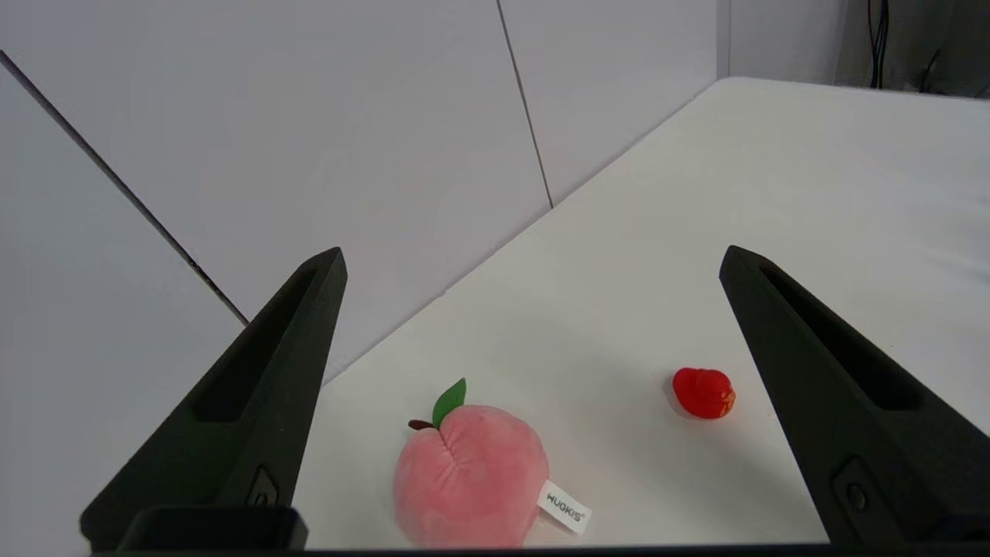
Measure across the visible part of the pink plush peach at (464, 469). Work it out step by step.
True size ≈ 10.8 cm
Edges: (403, 451), (539, 492)
Size in pixels = √((539 - 403)² + (492 - 451)²) = 142 px
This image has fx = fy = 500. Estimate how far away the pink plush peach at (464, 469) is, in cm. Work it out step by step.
Distance = focal length × true size / size in pixels = 500 × 10.8 / 142 = 38.0 cm
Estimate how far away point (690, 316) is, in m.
0.508
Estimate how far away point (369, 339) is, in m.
0.614
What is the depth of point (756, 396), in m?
0.427
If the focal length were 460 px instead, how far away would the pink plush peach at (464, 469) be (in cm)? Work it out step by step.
Distance = focal length × true size / size in pixels = 460 × 10.8 / 142 = 35.0 cm
